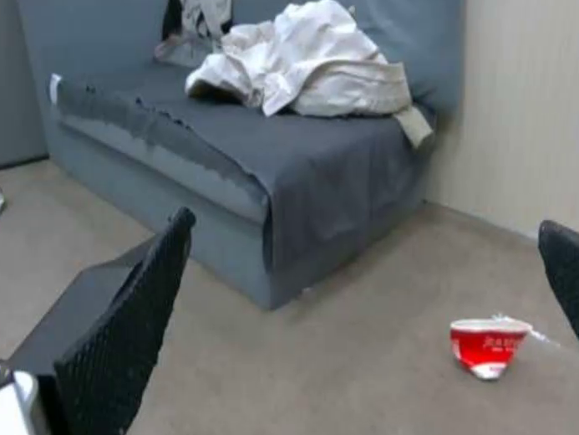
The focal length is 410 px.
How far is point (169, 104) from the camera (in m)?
1.114
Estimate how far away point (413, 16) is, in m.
1.195
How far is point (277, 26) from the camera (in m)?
1.145
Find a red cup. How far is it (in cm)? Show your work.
Location: (484, 343)
Edge pixels: (452, 351), (517, 348)
Span in pixels = sqrt((517 - 452)^2 + (351 - 348)^2) = 65 px
Actual span: about 12.1 cm
Distance = focal length * actual span / span in pixels = 410 * 12.1 / 65 = 76.3 cm
